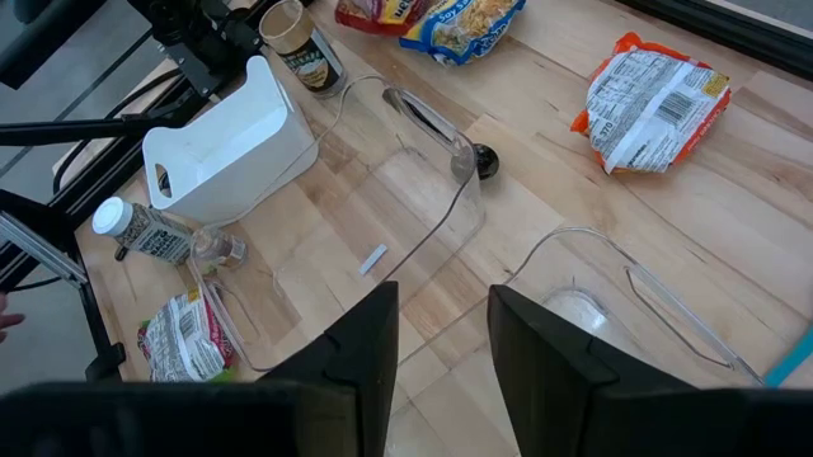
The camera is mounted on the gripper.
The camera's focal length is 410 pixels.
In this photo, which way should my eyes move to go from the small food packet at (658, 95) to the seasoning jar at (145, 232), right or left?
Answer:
Left
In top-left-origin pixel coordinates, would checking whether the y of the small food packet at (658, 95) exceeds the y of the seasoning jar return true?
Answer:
No
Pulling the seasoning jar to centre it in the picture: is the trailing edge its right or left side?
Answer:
Left
